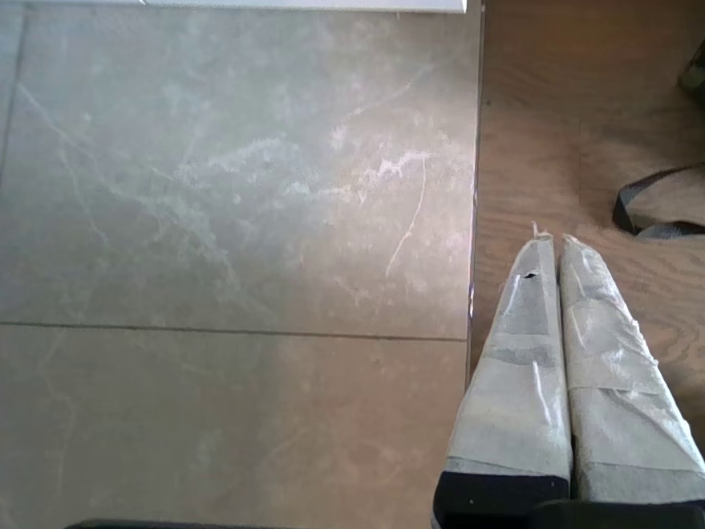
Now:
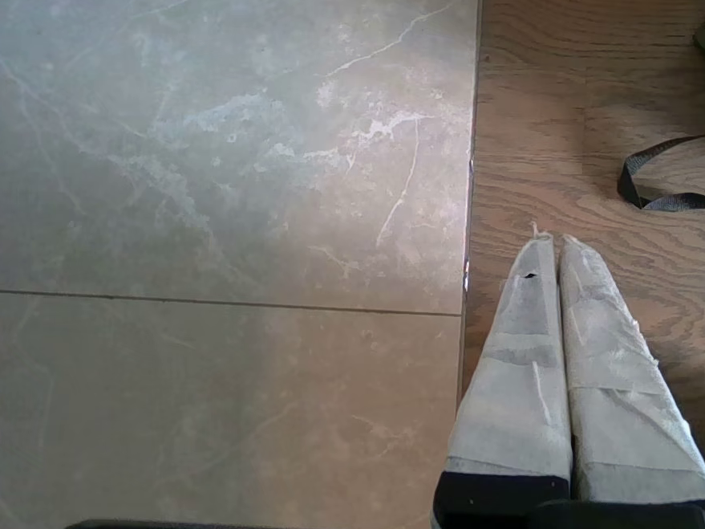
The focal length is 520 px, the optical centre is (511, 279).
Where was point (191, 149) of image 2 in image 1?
[214, 189]
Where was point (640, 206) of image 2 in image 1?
[634, 234]
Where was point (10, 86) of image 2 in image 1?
[52, 136]
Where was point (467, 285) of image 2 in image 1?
[472, 311]
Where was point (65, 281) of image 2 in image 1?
[91, 314]
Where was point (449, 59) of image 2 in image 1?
[453, 103]
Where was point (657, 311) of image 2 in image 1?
[654, 333]
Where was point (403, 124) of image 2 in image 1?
[411, 162]
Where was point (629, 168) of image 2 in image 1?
[622, 198]
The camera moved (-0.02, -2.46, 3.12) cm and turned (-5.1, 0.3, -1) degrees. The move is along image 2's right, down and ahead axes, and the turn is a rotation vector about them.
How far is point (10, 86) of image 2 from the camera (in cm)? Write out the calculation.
Same point in image 1: (52, 136)
Lens distortion: too large to triangulate
Depth by eye: about 61.4 cm
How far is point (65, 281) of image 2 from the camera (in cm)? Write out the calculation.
Same point in image 1: (91, 314)
Lens distortion: too large to triangulate
Depth by eye: about 60.6 cm
